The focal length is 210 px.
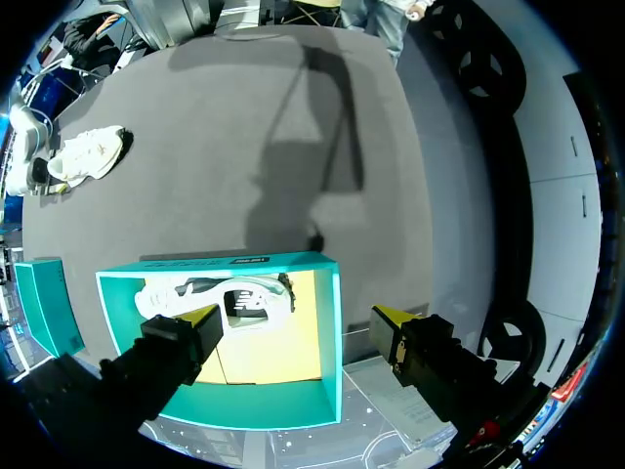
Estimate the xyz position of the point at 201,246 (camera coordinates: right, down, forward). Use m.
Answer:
(-0.192, 0.024, 0.349)

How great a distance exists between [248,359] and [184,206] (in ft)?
1.07

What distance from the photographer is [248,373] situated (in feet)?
1.16

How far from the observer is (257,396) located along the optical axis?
0.32 m

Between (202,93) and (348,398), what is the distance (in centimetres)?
79.4

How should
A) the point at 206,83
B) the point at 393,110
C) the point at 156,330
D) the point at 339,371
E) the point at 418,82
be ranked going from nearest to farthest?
the point at 156,330, the point at 339,371, the point at 206,83, the point at 393,110, the point at 418,82

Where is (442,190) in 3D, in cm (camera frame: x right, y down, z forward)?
(95.4, -30.4, 118.5)

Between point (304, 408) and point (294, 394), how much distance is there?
4.8 cm

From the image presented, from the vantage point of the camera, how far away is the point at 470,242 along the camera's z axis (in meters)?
1.23

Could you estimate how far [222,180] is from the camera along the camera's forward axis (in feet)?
1.15

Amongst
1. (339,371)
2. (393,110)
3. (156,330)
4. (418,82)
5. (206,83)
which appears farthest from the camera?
(418,82)

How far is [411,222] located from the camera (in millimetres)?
403

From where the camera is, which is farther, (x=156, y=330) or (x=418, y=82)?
(x=418, y=82)

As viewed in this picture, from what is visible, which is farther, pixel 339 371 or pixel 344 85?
pixel 344 85

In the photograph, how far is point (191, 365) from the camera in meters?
0.07

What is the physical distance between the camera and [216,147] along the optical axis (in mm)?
348

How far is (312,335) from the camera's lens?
1.224 ft

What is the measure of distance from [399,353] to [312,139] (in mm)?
382

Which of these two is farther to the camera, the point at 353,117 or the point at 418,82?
the point at 418,82

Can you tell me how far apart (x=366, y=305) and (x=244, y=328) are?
0.806 ft

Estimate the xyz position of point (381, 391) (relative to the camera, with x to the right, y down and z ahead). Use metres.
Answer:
(0.183, 0.380, 0.367)

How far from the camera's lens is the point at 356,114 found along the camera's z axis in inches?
15.05

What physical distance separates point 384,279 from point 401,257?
0.200 ft
